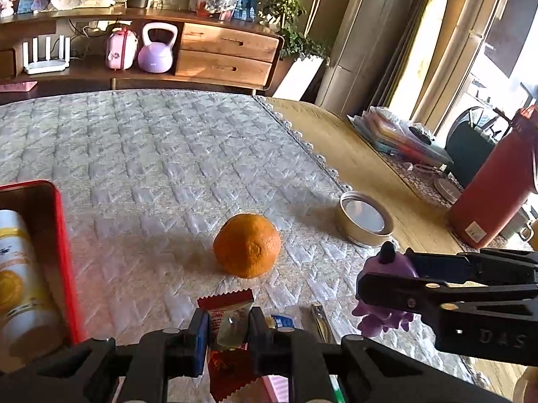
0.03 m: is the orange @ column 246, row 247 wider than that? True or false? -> True
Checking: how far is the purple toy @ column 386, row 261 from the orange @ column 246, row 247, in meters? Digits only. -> 0.105
